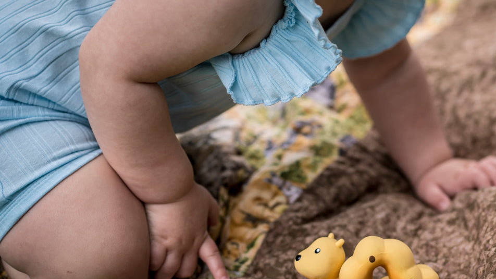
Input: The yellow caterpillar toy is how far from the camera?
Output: 60.5 cm or so.
